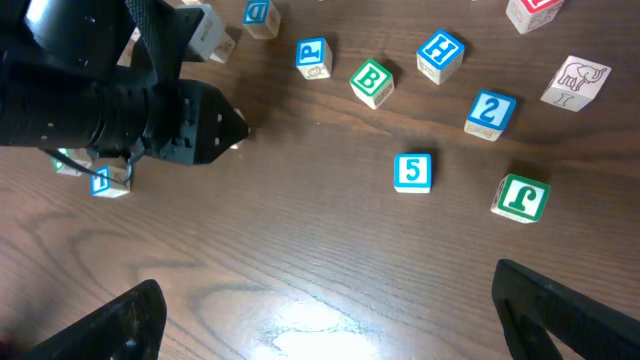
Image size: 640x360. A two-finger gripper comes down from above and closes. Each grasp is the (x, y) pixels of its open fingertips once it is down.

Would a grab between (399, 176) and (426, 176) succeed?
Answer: No

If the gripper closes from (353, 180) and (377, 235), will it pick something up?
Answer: No

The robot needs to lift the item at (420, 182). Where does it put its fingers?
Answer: [[384, 175], [443, 176]]

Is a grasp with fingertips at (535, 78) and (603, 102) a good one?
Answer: Yes

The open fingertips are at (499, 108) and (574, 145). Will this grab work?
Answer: No

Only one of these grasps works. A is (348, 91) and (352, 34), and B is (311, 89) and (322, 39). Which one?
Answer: B

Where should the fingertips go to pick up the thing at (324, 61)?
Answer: [[286, 63], [352, 54]]

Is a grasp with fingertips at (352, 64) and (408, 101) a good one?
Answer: Yes

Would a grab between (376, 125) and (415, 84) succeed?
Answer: No

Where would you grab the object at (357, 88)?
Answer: [[354, 108], [392, 69]]

